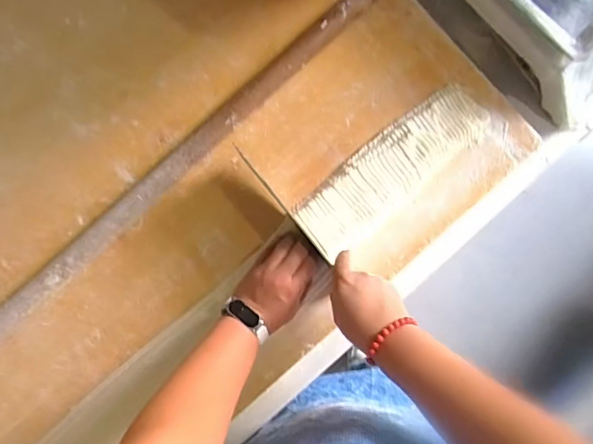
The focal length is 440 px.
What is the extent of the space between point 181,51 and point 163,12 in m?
0.06

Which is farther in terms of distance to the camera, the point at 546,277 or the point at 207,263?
the point at 546,277

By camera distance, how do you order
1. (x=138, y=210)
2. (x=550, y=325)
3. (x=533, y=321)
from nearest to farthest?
(x=138, y=210)
(x=550, y=325)
(x=533, y=321)

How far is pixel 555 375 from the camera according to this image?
1.25m

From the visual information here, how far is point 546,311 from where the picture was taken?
139.2cm

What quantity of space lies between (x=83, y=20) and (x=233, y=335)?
49.4 cm

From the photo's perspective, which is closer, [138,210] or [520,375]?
[138,210]

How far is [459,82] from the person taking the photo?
23.80 inches

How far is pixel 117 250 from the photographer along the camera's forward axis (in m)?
0.59

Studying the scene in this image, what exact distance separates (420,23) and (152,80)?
38.7 centimetres

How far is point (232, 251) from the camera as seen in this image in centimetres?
60.2

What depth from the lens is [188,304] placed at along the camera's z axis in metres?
0.60

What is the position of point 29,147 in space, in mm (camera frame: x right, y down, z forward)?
(-365, -101, 618)

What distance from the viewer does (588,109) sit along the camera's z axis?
0.62m

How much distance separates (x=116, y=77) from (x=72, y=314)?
33.5cm

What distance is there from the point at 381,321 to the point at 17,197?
517 millimetres

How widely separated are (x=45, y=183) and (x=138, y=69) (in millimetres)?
204

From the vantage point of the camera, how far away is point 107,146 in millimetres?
616

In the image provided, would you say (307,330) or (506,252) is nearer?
(307,330)

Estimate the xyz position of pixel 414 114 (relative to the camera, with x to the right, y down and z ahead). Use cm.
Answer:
(16.3, -14.7, 59.7)

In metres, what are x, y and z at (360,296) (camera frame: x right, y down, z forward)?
(0.071, 0.082, 0.475)

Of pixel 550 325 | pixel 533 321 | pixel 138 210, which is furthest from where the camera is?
pixel 533 321

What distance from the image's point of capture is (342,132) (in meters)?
0.61
